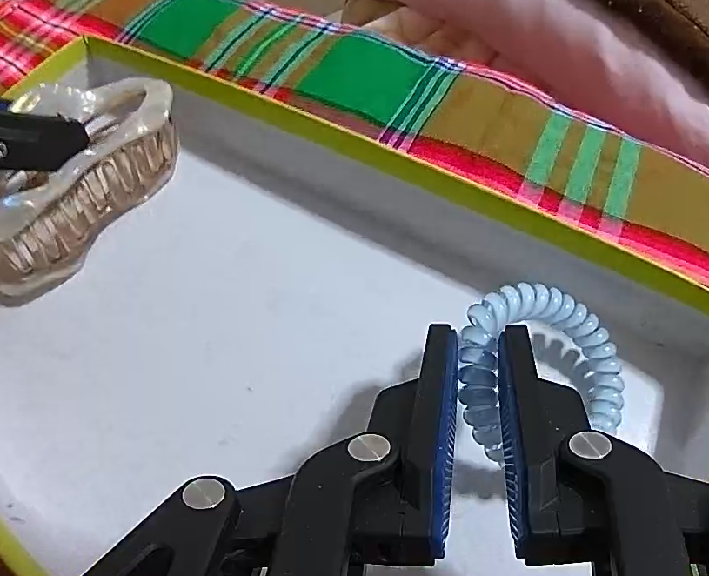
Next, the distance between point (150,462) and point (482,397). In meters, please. 0.094 m
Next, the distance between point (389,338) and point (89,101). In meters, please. 0.133 m
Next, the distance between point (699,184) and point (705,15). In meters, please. 0.181 m
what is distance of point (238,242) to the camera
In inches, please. 6.9 in
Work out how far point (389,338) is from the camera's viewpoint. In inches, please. 6.1 in
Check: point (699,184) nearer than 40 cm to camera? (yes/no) yes
